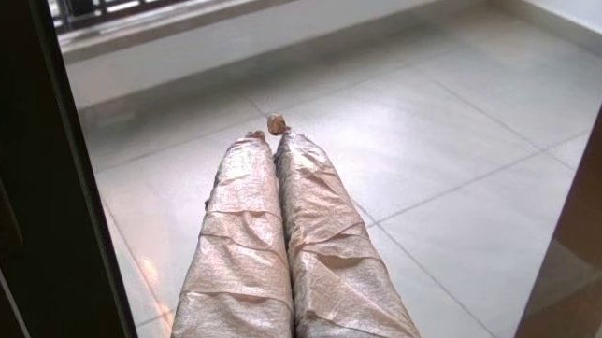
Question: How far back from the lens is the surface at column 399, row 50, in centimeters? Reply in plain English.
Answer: Looking through the camera, the surface at column 399, row 50 is about 229.5 cm away.

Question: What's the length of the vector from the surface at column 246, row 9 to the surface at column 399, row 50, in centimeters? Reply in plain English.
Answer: The vector from the surface at column 246, row 9 to the surface at column 399, row 50 has a length of 59.8 cm.

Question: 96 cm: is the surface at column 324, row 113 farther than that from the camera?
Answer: yes

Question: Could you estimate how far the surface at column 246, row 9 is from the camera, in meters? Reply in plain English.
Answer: The surface at column 246, row 9 lies at roughly 2.058 m from the camera.

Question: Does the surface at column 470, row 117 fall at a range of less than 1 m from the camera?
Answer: no

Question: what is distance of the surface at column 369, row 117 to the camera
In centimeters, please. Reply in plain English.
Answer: Measured from the camera, the surface at column 369, row 117 is 200.0 cm away.

